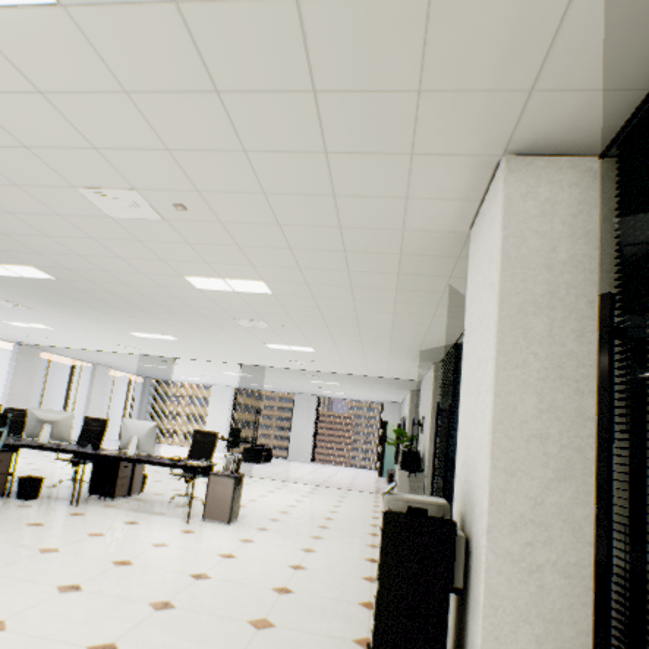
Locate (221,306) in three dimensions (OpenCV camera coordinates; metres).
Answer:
(-1.50, -0.24, 6.80)

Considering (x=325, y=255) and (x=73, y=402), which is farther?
(x=73, y=402)

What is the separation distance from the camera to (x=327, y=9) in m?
1.93

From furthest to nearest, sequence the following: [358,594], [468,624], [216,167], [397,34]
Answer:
[358,594] > [216,167] > [468,624] > [397,34]

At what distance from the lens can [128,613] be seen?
307 centimetres

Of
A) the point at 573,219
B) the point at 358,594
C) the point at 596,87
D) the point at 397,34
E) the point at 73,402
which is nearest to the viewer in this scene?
the point at 397,34

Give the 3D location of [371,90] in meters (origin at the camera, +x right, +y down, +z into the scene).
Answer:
(0.22, -1.11, 2.33)

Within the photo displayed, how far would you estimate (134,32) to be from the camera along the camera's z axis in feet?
6.98

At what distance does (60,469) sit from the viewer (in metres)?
9.47

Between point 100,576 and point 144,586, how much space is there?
16.6 inches

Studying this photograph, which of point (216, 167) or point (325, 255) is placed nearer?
point (216, 167)

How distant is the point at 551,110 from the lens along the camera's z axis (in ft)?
7.69

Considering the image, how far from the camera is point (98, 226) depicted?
14.2 ft

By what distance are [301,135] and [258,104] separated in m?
0.31

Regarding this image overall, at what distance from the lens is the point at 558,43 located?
198 centimetres

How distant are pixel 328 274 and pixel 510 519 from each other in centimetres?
319

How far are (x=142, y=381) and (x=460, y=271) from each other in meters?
20.0

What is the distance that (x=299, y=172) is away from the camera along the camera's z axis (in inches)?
122

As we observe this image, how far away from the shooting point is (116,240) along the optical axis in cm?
464

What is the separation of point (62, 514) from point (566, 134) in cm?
642

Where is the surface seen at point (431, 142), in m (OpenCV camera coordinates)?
(0.58, -0.99, 2.67)

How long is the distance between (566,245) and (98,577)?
4145 mm

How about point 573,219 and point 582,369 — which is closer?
point 582,369
